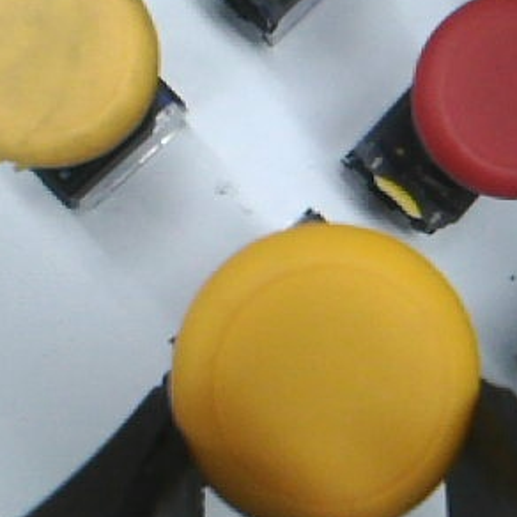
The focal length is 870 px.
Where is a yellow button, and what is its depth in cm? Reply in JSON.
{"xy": [323, 381], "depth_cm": 11.2}
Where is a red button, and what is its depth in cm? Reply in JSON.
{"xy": [516, 73], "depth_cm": 15.8}
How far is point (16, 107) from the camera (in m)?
0.147
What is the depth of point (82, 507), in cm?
8.7
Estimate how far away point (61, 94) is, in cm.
14.8
